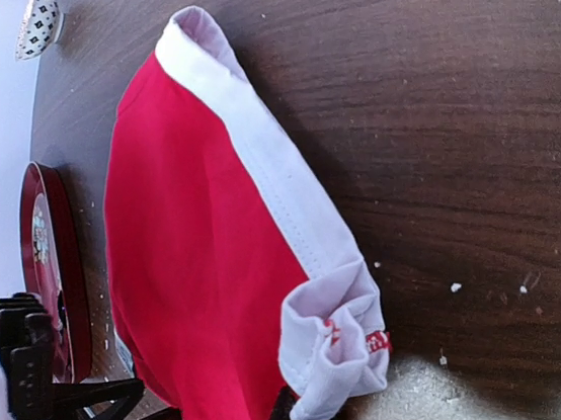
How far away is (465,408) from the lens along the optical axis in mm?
91

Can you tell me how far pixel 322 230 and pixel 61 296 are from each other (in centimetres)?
30.6

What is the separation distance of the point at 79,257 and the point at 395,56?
327 millimetres

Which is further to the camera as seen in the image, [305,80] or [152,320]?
[152,320]

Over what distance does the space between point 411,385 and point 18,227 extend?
2.158 feet

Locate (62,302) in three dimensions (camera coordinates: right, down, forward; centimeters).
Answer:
(-21.8, 9.0, 28.8)

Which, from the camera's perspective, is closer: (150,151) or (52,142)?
(150,151)

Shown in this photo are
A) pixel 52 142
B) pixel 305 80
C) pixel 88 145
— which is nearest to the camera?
pixel 305 80

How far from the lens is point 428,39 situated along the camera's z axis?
95 mm

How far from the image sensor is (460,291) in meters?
0.094

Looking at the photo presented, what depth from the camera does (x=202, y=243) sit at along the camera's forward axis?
0.474 feet

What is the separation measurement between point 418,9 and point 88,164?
287 millimetres

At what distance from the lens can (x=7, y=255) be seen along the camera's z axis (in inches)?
19.30

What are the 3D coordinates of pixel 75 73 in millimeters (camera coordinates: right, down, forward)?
(-231, -153, 318)

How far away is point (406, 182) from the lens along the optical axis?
0.104 m

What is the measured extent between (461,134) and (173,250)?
0.128 meters

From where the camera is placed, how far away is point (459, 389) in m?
0.093

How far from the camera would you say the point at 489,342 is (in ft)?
0.285

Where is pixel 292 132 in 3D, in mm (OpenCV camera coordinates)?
(4, -30, 132)

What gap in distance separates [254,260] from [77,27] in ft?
1.315

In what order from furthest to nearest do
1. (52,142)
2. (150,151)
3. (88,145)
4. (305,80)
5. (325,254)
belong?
(52,142) → (88,145) → (150,151) → (305,80) → (325,254)

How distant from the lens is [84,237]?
0.962 feet

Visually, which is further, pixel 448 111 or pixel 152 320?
pixel 152 320
